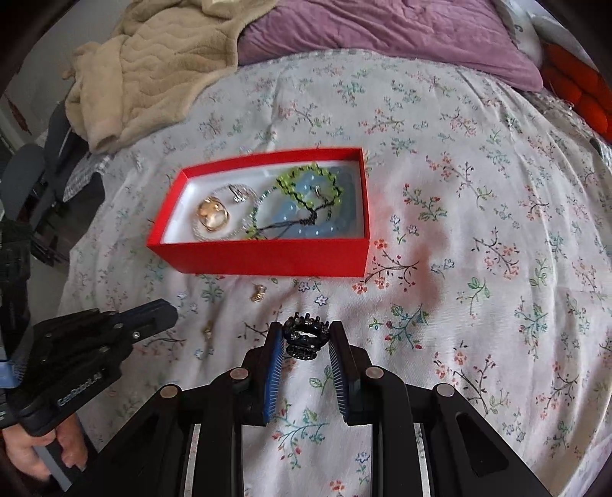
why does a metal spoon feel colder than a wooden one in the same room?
metal conducts heat away from your hand faster than wood does.
I'd like the distance from the camera to the spot at pixel column 499, row 348. Answer in cm. Number only.
13.2
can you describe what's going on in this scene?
a gripper is holding a small black hair clip above a bed with a floral sheet. a red box with a white inside sits on the bed with bracelets and other jewelry in it, and a few small gold pieces lie nearby. there's a beige blanket and a purple pillow at the far end, and a hand is holding another gripper at the left.
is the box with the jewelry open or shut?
open
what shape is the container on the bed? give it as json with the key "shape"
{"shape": "rectangular"}
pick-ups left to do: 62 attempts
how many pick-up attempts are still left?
62 attempts
How far back from the lens is the red box at column 267, row 256? Answer in cm. Number only.
16.7
